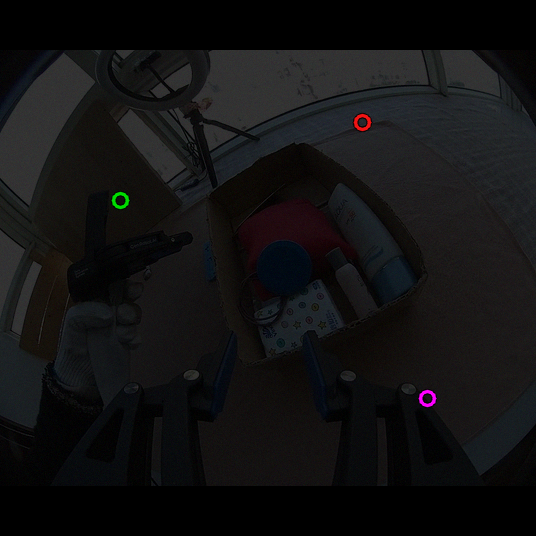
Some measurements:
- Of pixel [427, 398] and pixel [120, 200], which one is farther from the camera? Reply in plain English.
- That's pixel [120, 200].
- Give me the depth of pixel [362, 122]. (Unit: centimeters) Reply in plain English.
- Roughly 32.5 centimeters from the viewpoint.
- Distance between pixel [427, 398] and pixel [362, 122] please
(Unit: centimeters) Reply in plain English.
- That's roughly 51.2 centimeters.
